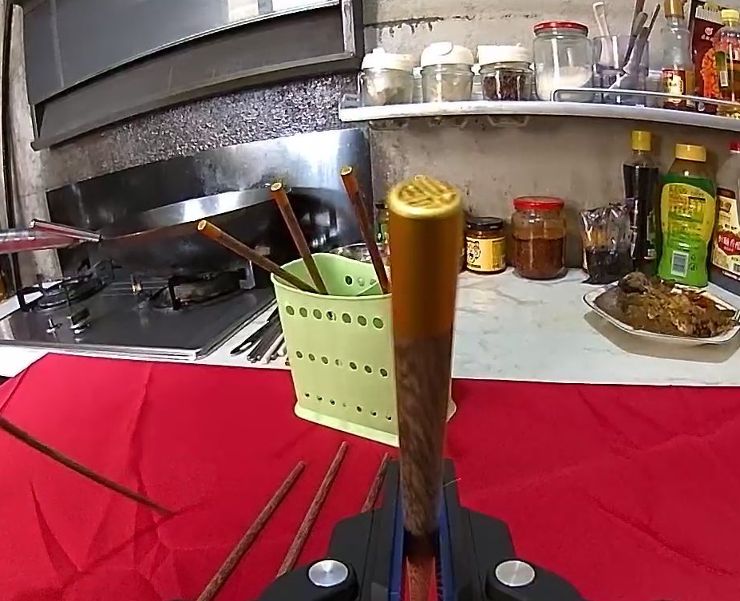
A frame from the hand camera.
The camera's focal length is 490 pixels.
Query: Who's farther from the camera here, the point at (653, 485) or the point at (176, 219)?
Result: The point at (176, 219).
Query: i need the depth for the point at (283, 121)
Answer in m. Roughly is fine.
Result: 0.90 m.
Query: Of the point at (410, 136) and the point at (552, 88), which has the smaller depth?
Result: The point at (552, 88).
Query: is the point at (603, 473) more distant from the lens than the point at (203, 468)
Result: No.
